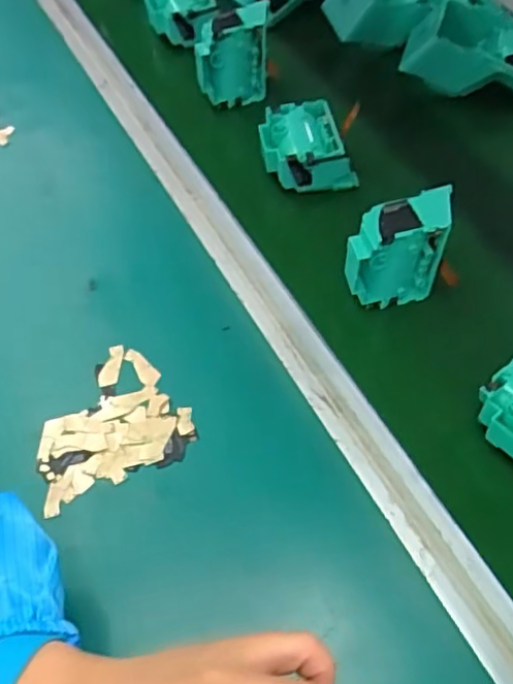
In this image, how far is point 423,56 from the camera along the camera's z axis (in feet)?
2.16

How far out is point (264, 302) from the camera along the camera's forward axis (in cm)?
50.8

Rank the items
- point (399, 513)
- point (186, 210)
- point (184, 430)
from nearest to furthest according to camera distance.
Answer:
point (399, 513)
point (184, 430)
point (186, 210)

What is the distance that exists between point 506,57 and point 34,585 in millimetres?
651

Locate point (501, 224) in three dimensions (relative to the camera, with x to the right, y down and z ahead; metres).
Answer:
(0.208, -0.097, 0.575)

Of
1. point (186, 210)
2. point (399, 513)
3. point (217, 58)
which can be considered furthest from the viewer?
point (217, 58)

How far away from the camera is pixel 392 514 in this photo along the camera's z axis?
397 mm

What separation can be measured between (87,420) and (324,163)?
0.29 m

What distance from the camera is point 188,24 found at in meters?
0.72

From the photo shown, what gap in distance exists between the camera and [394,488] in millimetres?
409

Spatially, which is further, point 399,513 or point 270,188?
point 270,188

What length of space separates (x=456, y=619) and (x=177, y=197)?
1.338 feet

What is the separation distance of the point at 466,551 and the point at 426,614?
0.150ft

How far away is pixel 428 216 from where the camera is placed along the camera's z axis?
1.512ft

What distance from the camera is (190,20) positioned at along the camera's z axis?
72.0cm

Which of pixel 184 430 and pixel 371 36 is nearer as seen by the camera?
pixel 184 430

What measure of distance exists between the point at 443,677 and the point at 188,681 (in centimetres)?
19.1

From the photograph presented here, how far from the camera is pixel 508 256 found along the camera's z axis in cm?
55.7

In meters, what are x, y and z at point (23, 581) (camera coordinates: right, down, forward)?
(-0.112, 0.115, 0.294)

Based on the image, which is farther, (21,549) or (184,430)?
(184,430)

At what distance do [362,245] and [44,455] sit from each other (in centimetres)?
26.1

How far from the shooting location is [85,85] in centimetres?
68.8

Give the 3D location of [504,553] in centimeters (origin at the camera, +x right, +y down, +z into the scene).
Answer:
(15.9, 13.7, 40.7)
